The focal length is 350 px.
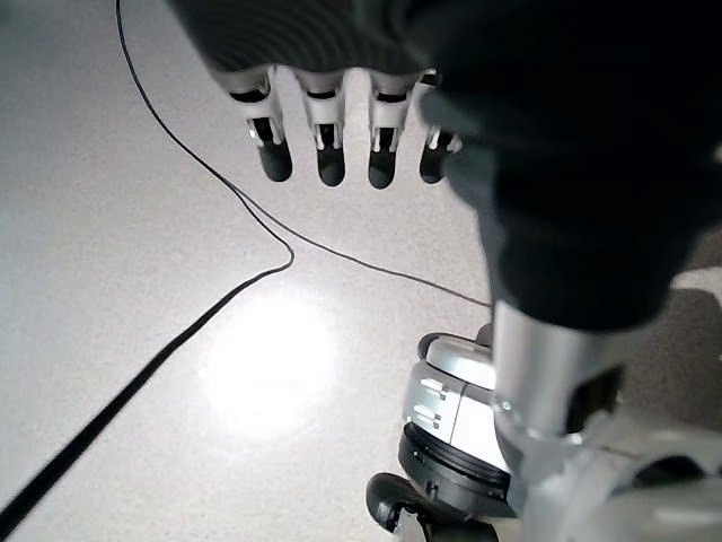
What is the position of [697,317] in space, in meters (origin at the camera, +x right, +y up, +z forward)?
(0.504, -0.033, 0.516)

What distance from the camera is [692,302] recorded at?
0.521m

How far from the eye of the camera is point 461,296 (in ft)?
1.950

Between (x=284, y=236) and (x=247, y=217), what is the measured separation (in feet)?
0.276

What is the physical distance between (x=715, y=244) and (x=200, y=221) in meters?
0.866

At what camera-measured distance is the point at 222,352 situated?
0.623m

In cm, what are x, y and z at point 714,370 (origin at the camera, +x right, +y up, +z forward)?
(51.4, -10.8, 50.0)

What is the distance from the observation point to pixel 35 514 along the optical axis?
61.4 cm

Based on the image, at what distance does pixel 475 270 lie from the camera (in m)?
0.600

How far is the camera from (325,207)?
67.2 centimetres

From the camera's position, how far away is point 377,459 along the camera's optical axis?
1.811 feet

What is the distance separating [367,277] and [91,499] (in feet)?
2.019

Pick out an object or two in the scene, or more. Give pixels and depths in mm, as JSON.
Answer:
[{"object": "floor", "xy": [135, 283], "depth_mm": 672}]

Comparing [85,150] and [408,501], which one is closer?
[408,501]

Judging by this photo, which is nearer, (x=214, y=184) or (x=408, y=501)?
(x=408, y=501)

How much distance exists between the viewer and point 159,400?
62.2 centimetres

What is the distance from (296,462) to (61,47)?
1.077 m

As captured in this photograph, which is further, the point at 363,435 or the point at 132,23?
the point at 132,23
